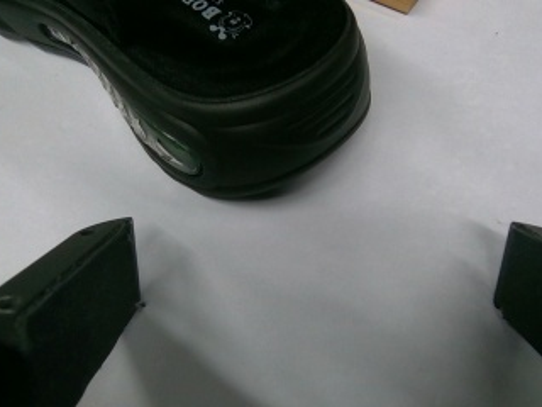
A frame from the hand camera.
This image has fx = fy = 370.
How much more distant than the spot at <132, 372> is the spot at <34, 56>?
[a] 8 cm [b] 5 cm
[b] 5 cm
Checking: how far is the black sandal near <200, 77> from my camera right now?
[a] 9 cm [b] 15 cm
[a] 9 cm
Depth estimate for the spot at <110, 136>, please.
[a] 12 cm [b] 25 cm
[a] 12 cm
Calculate the distance from the spot at <110, 136> to the black sandal near <200, 77>.
[a] 2 cm [b] 5 cm [c] 3 cm
[b] 5 cm
Is the spot at <402, 346> less than 4.8 cm out from the lens?
[a] Yes [b] No
[b] No
